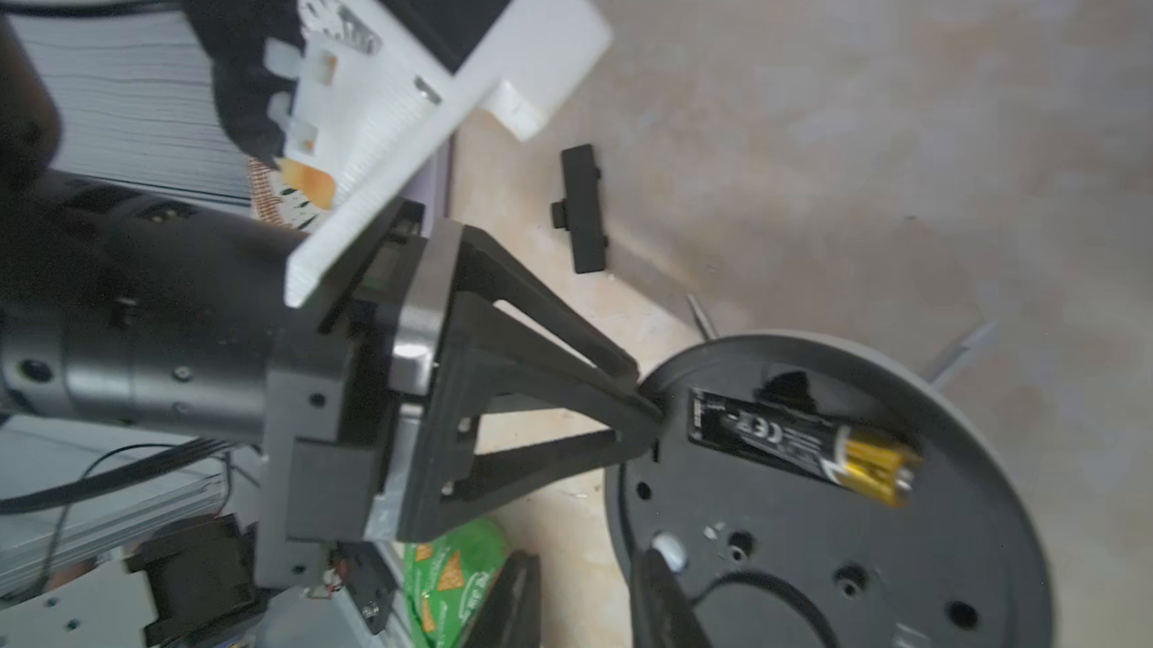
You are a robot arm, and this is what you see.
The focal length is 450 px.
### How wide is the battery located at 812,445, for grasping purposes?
1.8 centimetres.

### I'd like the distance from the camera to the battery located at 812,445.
11.8 centimetres.

